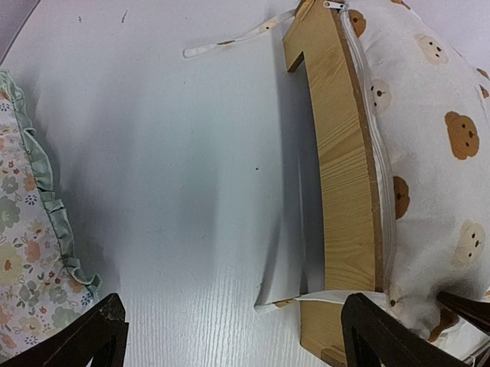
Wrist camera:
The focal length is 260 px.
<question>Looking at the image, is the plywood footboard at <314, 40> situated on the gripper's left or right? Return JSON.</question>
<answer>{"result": "right"}</answer>
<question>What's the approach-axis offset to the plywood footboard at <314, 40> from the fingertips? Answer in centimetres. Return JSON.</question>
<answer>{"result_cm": 22.0}</answer>
